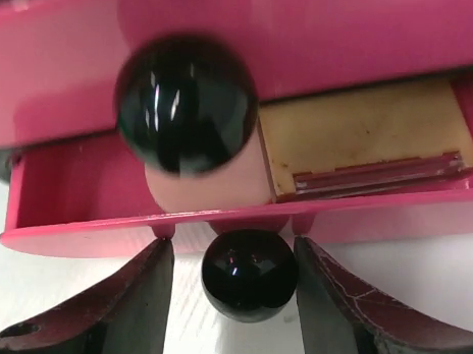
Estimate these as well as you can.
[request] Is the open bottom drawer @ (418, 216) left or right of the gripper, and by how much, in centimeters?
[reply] Looks like 5.5 centimeters to the right.
